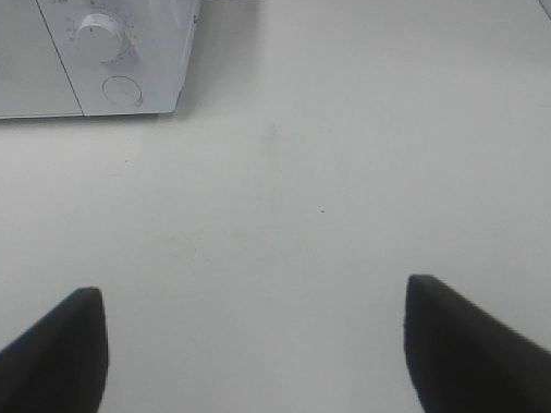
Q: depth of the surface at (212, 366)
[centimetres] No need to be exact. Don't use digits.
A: Thirty-seven centimetres.
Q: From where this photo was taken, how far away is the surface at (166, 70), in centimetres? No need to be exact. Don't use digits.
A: Forty-eight centimetres.
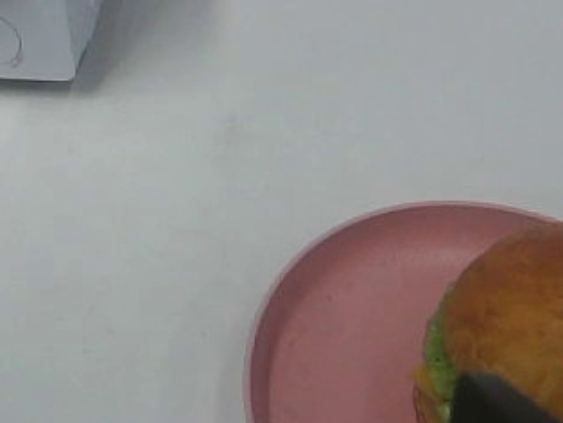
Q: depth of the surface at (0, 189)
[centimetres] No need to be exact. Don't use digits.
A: Forty-seven centimetres.
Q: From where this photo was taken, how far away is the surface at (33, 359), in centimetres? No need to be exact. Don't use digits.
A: Forty centimetres.
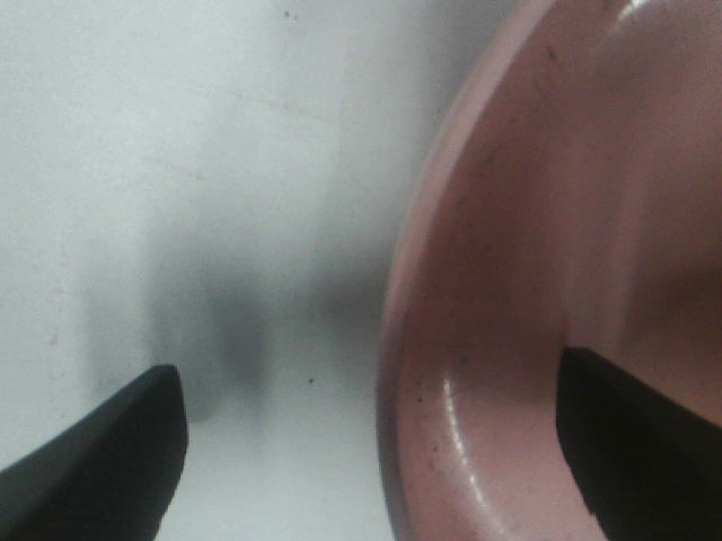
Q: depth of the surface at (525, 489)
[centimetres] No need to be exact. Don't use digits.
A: Thirteen centimetres.
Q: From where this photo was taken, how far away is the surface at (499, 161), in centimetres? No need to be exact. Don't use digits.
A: Eleven centimetres.
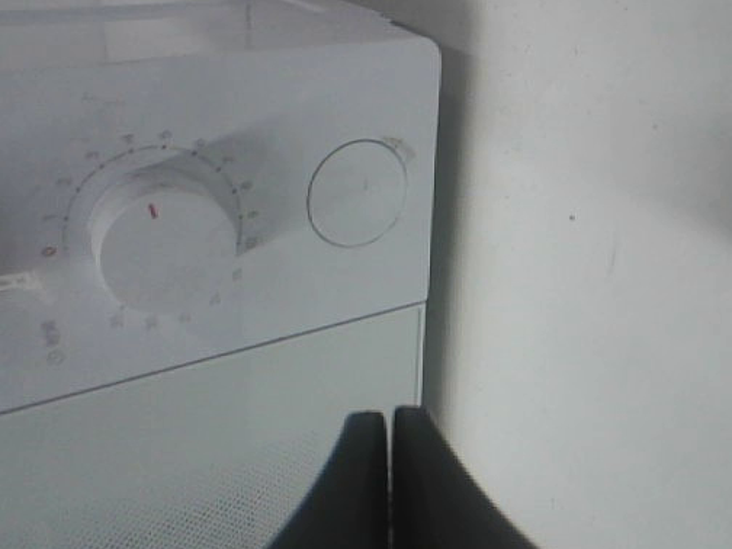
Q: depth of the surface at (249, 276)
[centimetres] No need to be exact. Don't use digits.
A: Twenty-two centimetres.
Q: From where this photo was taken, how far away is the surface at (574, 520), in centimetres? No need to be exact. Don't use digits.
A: Twenty-two centimetres.
